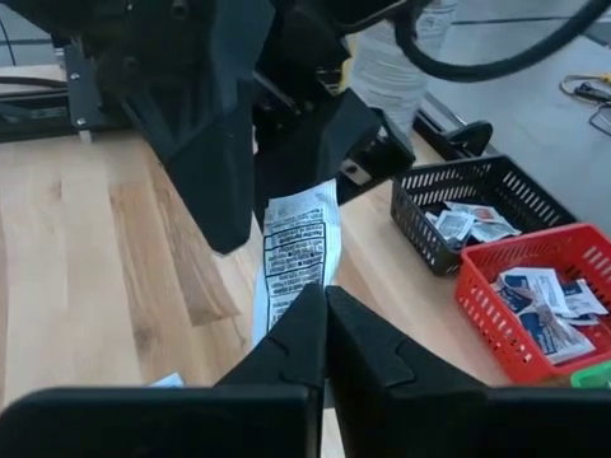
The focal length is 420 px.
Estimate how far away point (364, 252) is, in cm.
40.6
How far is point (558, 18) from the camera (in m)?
3.816
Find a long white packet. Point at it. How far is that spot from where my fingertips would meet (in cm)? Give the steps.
Where the fingertips would meet: at (326, 300), depth ≈ 10.9 cm
Long white packet: at (298, 249), depth ≈ 12.4 cm
Forward = object depth − fingertip depth = 12.4 − 10.9 = 1.5 cm
Right of the fingertips ≈ -0.7 cm
Down from the fingertips ≈ -1.3 cm
Total distance = √(forward² + right² + down²) = √(1.5² + (-0.7)² + (-1.3)²) = 2.1 cm
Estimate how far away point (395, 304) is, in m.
0.367
